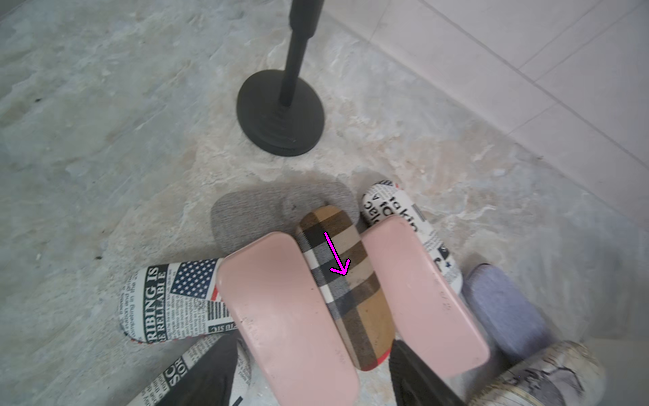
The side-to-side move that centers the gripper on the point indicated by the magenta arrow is 1 in to the right.
